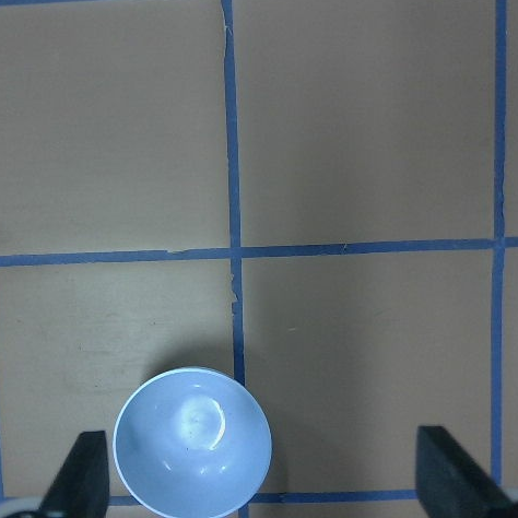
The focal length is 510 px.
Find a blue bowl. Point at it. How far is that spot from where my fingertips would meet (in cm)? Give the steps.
Where the fingertips would meet: pixel (258, 439), depth ≈ 16.0 cm
Blue bowl: pixel (192, 442), depth ≈ 49.0 cm
Ahead = object depth - fingertip depth = 49.0 - 16.0 = 33.0 cm
Right of the fingertips ≈ -3.8 cm
Down from the fingertips ≈ 12.1 cm
Total distance = √(ahead² + right² + down²) = √(33.0² + (-3.8)² + 12.1²) = 35.4 cm
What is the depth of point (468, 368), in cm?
47.5
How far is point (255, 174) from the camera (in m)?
0.468
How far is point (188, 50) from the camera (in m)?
0.462
